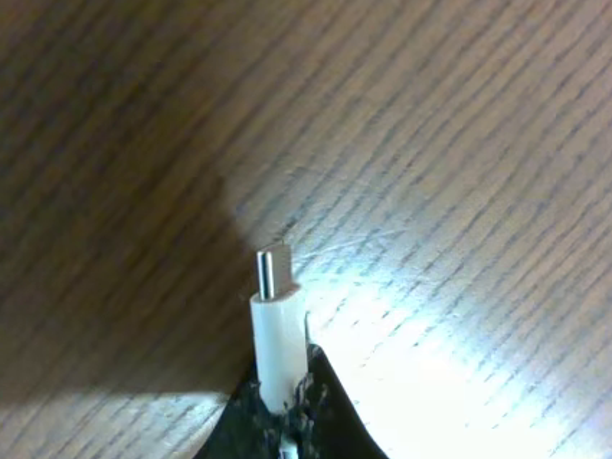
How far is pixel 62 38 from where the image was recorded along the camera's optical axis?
0.226 ft

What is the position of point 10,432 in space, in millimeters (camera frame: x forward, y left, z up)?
(87, 58, -40)

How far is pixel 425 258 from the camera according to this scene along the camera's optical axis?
0.322 feet

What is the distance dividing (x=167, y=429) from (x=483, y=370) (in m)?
0.073

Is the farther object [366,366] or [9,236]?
[366,366]

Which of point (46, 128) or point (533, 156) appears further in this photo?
point (533, 156)

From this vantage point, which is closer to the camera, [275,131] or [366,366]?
[275,131]

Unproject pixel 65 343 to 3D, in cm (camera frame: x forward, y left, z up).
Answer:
(8.5, 4.5, -2.1)

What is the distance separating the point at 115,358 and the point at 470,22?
9.1cm

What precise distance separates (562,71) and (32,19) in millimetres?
94

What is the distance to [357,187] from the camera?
0.089 metres

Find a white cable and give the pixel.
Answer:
(275,334)

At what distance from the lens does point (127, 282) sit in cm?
8.4

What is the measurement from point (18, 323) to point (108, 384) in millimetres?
21

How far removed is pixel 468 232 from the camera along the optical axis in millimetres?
99

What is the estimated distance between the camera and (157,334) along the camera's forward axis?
0.089 m

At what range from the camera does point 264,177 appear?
3.31 inches

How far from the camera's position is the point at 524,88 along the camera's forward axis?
9.2 cm
